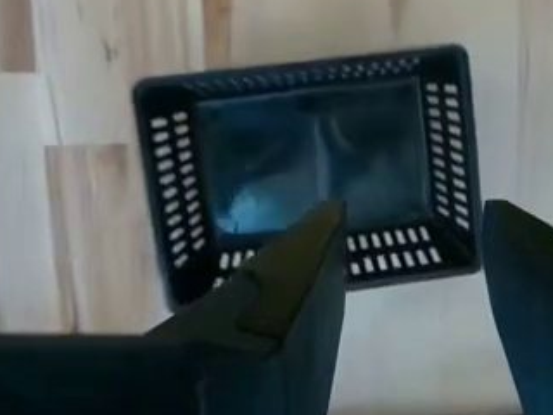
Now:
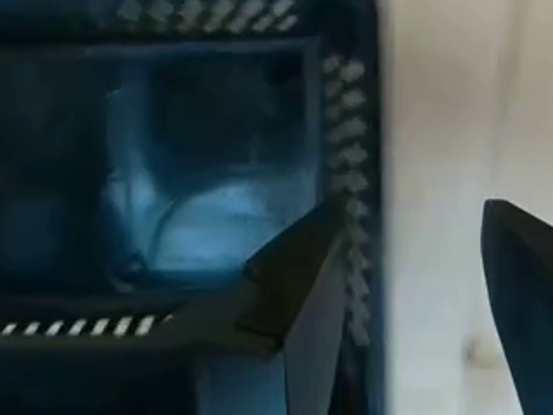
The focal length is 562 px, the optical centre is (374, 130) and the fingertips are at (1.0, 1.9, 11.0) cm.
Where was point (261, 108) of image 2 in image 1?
[389, 119]
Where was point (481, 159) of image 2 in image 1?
[513, 145]
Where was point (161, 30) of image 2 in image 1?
[335, 80]
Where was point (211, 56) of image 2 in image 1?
[359, 92]
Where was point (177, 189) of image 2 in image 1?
[347, 169]
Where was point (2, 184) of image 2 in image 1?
[252, 172]
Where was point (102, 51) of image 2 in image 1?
[299, 93]
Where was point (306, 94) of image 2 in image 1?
[414, 111]
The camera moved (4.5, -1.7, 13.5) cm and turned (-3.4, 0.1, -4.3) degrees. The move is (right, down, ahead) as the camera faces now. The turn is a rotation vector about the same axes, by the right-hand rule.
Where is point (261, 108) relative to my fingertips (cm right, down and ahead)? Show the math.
Match in image 1: (389, 119)
Lens distortion: small
Corrected for the turn = (389, 119) rotated by (3.4, -0.1, 4.3) degrees = (390, 87)
Shift in x = 390 - 261 = 129 px
Pixels from centre = 390 - 374 = 16 px
Depth = (focal length · move right - pixels from centre · move ahead) / shift = (562 · 4.5 - 16 · 13.5) / 129 = (2529 - 216) / 129 = 2313 / 129 = 17.9 cm
Right of the camera = (x - centre x) · depth / focal length = (261 - 374) · 17.9 / 562 = -3.6 cm
Down from the camera = (y - centre y) · depth / focal length = (108 - 130) · 17.9 / 562 = -0.7 cm
Offset = (right, down, depth) - fingertips = (-3.6, -0.7, 17.9) - (1.0, 1.9, 11.0) = (-4.6, -2.6, 6.9) cm
Would closing now pinch that exact spot? no
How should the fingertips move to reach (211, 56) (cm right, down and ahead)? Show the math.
Match in image 1: (359, 92)
Lens distortion: small
Corrected for the turn = (359, 92) rotated by (3.4, -0.1, 4.3) degrees = (362, 57)
Shift in x = 362 - 211 = 151 px
Pixels from centre = 362 - 374 = -12 px
Depth = (focal length · move right - pixels from centre · move ahead) / shift = (562 · 4.5 - (-12) · 13.5) / 151 = (2529 - (-162)) / 151 = 2691 / 151 = 17.8 cm
Right of the camera = (x - centre x) · depth / focal length = (211 - 374) · 17.8 / 562 = -5.2 cm
Down from the camera = (y - centre y) · depth / focal length = (56 - 130) · 17.8 / 562 = -2.3 cm
Offset = (right, down, depth) - fingertips = (-5.2, -2.3, 17.8) - (1.0, 1.9, 11.0) = (-6.2, -4.2, 6.8) cm
Would closing now pinch that exact spot? no
